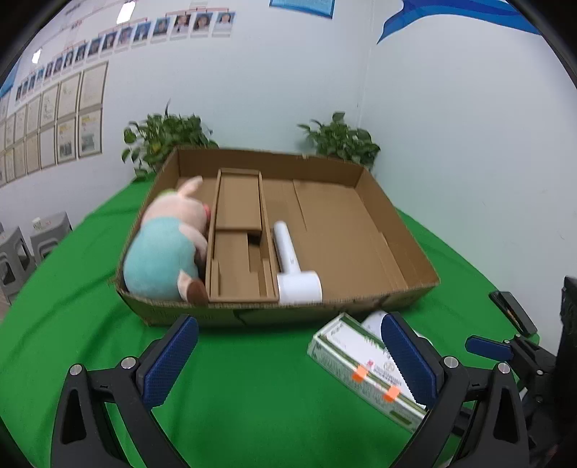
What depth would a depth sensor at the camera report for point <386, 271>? 41.9 cm
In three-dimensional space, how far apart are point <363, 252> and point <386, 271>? 6.3 cm
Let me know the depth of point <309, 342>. 28.5 cm
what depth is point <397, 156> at 101.7 cm
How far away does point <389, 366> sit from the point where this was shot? 21.4 cm
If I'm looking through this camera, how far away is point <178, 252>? 23.1 cm
